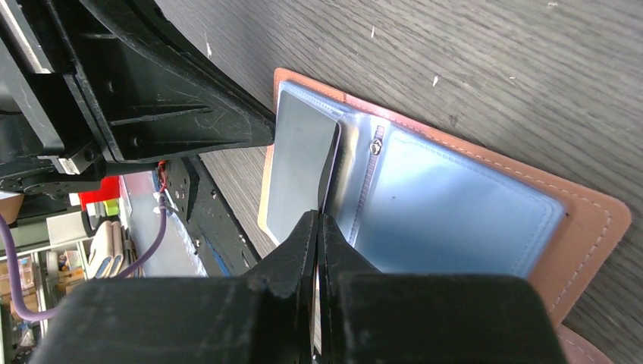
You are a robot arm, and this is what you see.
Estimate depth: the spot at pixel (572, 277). 0.087 meters.
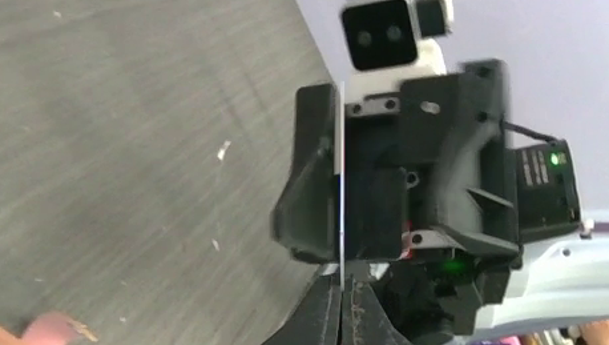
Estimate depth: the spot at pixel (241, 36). 0.591 meters.
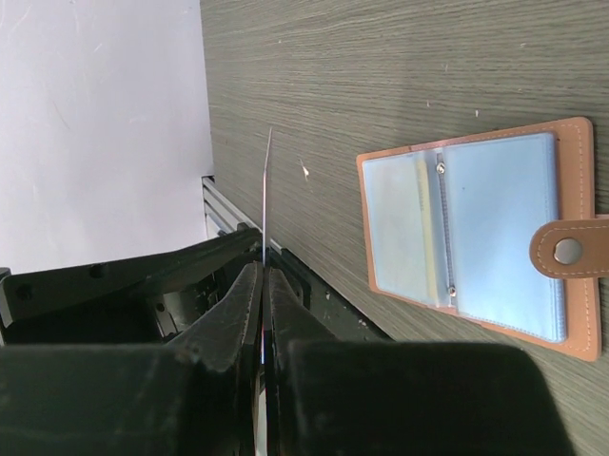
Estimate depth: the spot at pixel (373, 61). 0.280 meters.
